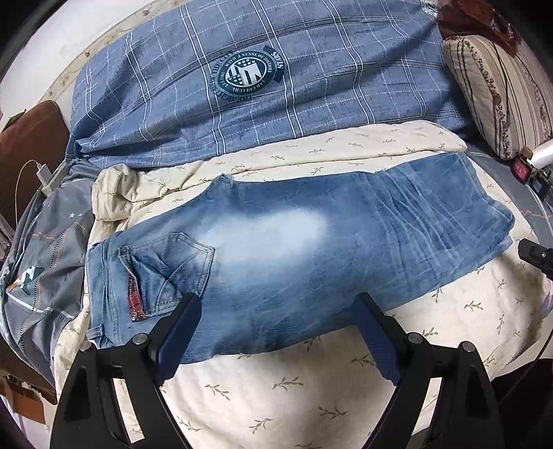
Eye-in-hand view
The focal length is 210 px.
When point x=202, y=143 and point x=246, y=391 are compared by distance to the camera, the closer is point x=246, y=391.
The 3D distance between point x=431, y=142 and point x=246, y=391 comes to 46.7 cm.
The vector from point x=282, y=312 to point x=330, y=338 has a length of 5.1 cm.
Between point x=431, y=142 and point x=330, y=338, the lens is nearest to point x=330, y=338.
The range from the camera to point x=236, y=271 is 21.6 cm.
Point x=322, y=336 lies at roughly 17.6 cm from the camera.
